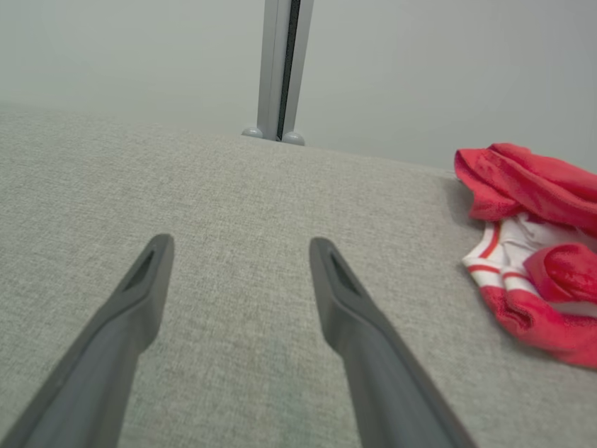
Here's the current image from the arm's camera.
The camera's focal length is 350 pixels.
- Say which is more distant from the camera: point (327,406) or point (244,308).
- Point (244,308).
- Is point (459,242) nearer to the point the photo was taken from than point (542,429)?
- No.
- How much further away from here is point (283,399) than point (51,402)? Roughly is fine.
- 69 mm.
